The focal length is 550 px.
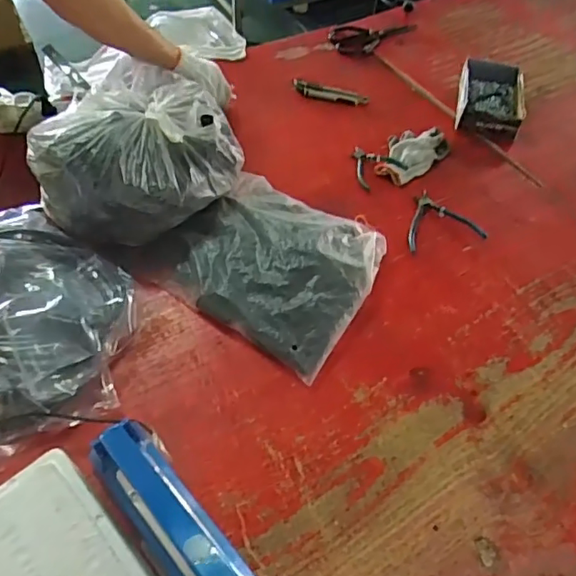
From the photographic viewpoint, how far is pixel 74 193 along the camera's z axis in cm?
81.5

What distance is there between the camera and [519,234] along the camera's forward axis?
0.952 meters

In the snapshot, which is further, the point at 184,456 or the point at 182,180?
the point at 182,180

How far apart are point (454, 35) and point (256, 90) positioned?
1.707 ft

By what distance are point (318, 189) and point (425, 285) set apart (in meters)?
0.293

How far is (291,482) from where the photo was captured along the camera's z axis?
68.3 cm

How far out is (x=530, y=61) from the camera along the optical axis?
1253 mm

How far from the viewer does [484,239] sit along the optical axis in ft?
3.022

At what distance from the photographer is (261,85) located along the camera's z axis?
120.0 centimetres

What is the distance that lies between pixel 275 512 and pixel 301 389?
0.542 feet

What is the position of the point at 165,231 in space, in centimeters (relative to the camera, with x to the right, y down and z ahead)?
(-19.9, -9.1, 89.1)

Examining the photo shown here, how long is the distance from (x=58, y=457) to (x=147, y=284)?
293mm

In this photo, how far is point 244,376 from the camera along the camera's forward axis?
77.7 centimetres

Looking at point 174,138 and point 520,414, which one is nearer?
point 520,414

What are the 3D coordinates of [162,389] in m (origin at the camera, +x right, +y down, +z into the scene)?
(-0.173, 0.139, 0.758)

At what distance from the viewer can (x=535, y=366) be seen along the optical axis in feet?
2.593

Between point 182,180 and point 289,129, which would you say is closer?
point 182,180

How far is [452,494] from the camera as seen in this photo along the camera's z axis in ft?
2.229

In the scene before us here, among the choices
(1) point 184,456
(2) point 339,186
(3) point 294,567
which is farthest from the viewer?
(2) point 339,186

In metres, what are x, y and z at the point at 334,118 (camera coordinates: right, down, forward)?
(0.097, -0.351, 1.142)

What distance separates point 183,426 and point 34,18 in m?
2.443

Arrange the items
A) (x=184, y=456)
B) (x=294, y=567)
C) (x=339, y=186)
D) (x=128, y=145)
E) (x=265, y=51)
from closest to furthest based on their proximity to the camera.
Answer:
(x=294, y=567) < (x=184, y=456) < (x=128, y=145) < (x=339, y=186) < (x=265, y=51)

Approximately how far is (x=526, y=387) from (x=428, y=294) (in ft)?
0.655
